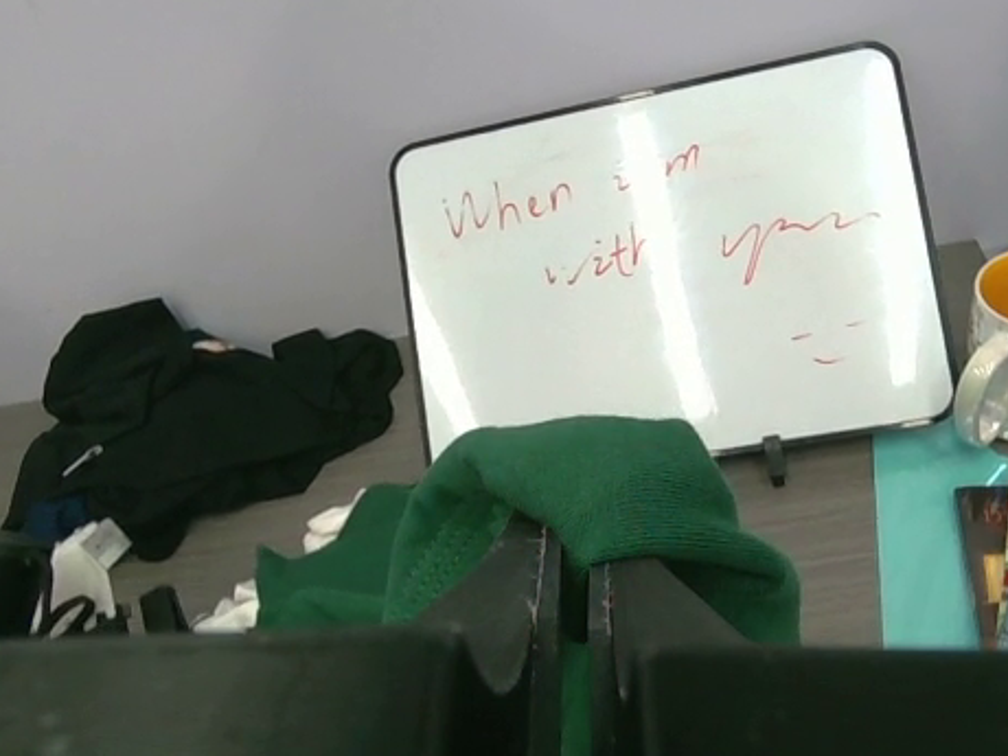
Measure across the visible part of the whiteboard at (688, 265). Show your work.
Physical size ≈ 41.3 cm
Edges: (408, 310), (927, 227)
Apparent size = √((927 - 408)² + (310 - 227)²) = 526 px
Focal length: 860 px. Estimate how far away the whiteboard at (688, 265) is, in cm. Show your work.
Distance = focal length × physical size / apparent size = 860 × 41.3 / 526 = 67.5 cm
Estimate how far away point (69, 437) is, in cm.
76.3
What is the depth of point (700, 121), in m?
0.674
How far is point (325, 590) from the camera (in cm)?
64.5
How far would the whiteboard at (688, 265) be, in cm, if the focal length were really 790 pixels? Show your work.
Distance = focal length × physical size / apparent size = 790 × 41.3 / 526 = 62.0 cm
